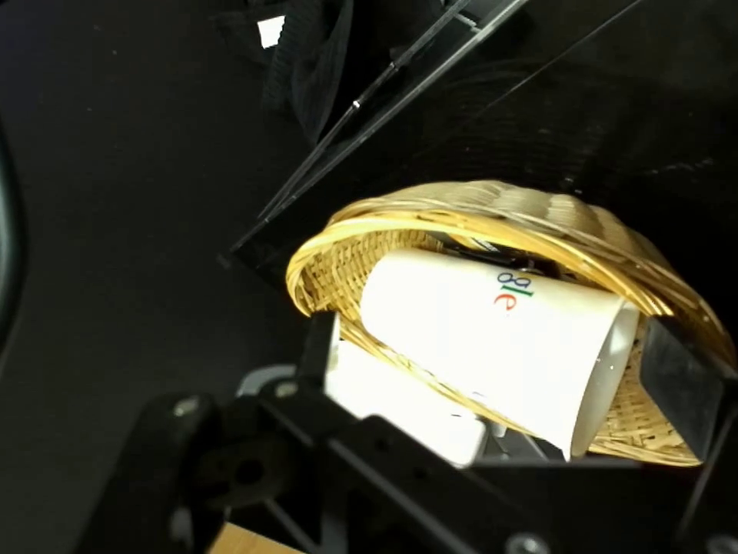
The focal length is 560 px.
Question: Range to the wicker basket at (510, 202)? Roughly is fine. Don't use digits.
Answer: twenty-six centimetres

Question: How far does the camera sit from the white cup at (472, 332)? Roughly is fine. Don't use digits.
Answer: twenty-eight centimetres

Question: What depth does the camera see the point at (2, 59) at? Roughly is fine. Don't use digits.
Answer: fifty-two centimetres

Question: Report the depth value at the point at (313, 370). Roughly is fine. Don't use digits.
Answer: thirteen centimetres

